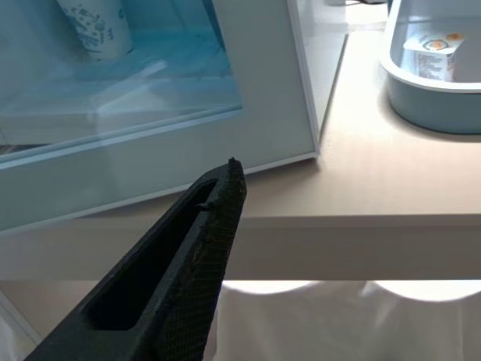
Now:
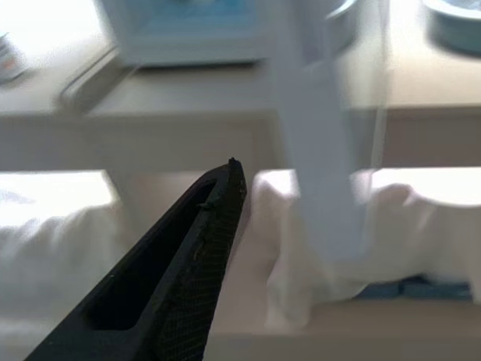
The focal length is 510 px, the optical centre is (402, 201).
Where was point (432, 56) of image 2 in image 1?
[385, 134]
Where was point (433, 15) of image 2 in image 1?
[388, 77]
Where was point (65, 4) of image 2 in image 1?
out of view
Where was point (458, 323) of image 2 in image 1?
out of view
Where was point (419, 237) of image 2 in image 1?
[380, 329]
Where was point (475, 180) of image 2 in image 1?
hidden
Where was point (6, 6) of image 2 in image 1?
out of view
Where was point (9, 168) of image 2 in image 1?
out of view
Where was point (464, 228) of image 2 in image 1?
[432, 324]
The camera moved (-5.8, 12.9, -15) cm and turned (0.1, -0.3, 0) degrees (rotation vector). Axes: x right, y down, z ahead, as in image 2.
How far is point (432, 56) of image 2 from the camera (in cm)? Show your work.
In image 1: (385, 134)
Lens distortion: small
Corrected for the turn = (385, 134) rotated by (-0.1, 0.3, 0) degrees = (388, 135)
Shift in y = 135 - 56 = 79 px
Pixels from centre = 135 - 201 = -66 px
Depth = (focal length * move down - pixels from centre * move ahead) / shift = (510 * 12.9 - (-66) * (-15)) / 79 = (6579 - 990) / 79 = 5589 / 79 = 70.7 cm
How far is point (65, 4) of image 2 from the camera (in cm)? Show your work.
In image 1: out of view, so can't triangulate
Depth ≈ 100.8 cm
